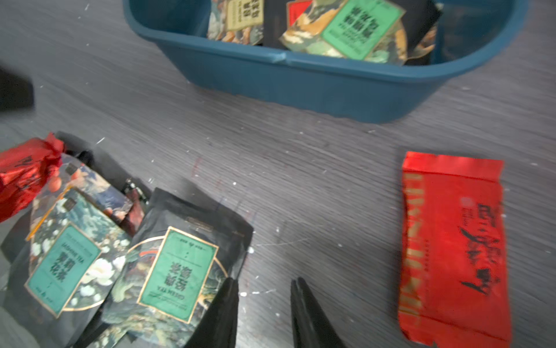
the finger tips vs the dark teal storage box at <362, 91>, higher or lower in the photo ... Lower.
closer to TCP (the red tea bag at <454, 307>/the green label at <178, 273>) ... The green label.
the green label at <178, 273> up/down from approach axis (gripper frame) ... Down 2 cm.
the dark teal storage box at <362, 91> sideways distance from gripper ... Right 5 cm.
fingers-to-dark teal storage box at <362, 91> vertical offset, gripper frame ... Up 8 cm.
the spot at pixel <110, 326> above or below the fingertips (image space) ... Below.
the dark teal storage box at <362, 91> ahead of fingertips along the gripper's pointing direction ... 6 cm.
